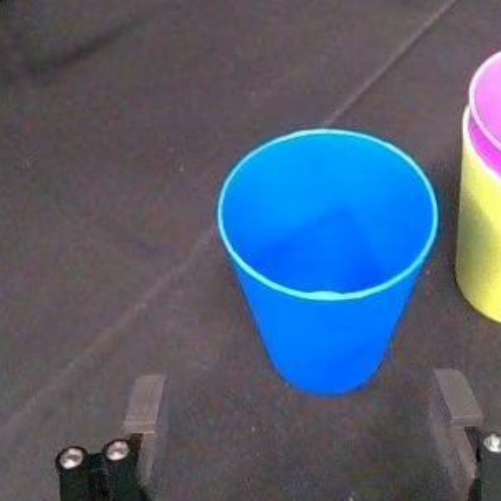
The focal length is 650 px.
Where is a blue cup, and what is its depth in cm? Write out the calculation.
Pixel: (326, 210)
Endpoints: (294, 133), (383, 354)
Apparent size = √((383 − 294)² + (354 − 133)²) = 238 px
True size ≈ 7.9 cm
Depth = focal length × true size ÷ apparent size = 650 × 7.9 ÷ 238 = 21.6 cm
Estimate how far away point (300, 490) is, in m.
0.215
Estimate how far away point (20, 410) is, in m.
0.240
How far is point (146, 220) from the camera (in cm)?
29.6
